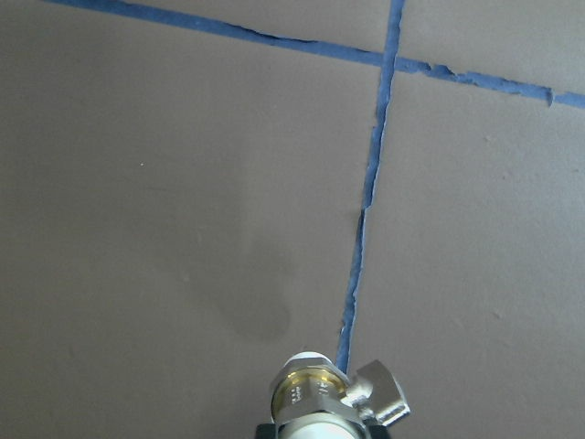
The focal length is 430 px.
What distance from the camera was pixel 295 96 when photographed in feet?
0.963

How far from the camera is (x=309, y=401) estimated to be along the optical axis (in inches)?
6.59

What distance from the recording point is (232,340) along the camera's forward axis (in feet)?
0.939

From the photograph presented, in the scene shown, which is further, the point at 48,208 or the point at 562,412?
the point at 562,412

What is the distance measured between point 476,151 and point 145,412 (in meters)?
0.290

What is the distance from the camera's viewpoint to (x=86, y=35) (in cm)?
28.0

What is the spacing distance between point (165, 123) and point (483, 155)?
8.82 inches

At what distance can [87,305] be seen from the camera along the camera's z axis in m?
0.277

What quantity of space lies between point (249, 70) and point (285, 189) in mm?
85

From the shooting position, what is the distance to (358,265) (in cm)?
29.6

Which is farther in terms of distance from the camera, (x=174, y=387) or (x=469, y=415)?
(x=469, y=415)

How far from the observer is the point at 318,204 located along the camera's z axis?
294mm

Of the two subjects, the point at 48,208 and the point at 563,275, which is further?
the point at 563,275

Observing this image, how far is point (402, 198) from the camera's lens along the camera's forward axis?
30.0cm

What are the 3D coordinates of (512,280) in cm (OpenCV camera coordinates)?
(15.9, 4.2, 30.8)

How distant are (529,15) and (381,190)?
0.173m

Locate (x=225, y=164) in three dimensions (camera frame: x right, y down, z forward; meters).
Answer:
(-0.046, -0.039, 0.288)

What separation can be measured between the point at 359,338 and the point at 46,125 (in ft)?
0.829

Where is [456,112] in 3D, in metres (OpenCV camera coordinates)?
(0.117, -0.078, 0.305)

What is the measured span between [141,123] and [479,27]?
24.9 cm

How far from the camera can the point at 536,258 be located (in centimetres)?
31.0
